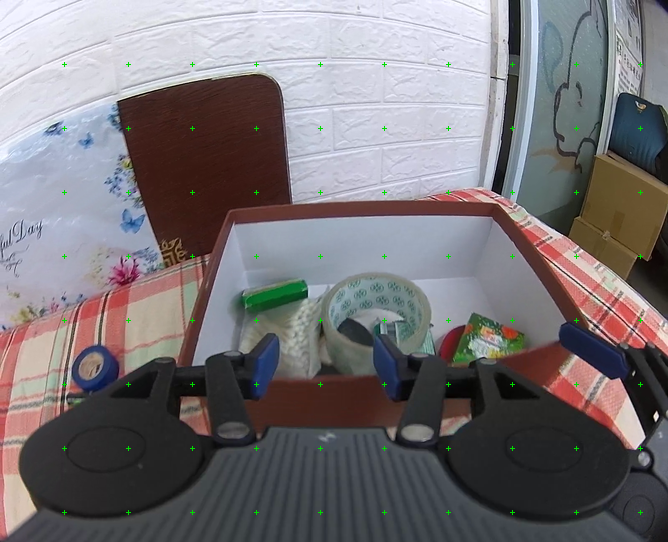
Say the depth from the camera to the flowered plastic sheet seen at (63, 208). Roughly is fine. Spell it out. eleven inches
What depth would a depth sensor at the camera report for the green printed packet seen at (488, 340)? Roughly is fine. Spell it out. nine inches
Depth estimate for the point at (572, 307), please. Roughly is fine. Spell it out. seven inches
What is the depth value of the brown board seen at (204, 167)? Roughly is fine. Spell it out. fourteen inches
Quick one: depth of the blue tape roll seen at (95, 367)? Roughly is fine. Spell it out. nine inches
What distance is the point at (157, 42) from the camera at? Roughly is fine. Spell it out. ten inches
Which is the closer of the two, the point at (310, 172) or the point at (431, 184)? the point at (310, 172)
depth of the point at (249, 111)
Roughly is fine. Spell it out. fourteen inches
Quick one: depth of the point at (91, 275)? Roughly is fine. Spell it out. fourteen inches
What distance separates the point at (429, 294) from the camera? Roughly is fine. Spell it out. thirteen inches
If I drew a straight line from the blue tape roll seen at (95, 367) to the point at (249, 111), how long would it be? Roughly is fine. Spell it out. thirteen inches
